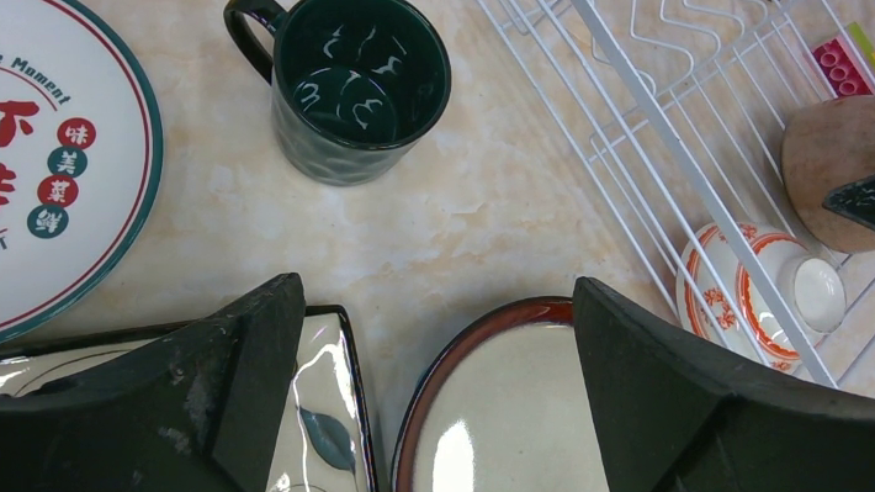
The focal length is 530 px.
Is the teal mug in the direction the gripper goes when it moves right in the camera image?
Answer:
no
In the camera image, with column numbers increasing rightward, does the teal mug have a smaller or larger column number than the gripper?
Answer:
smaller
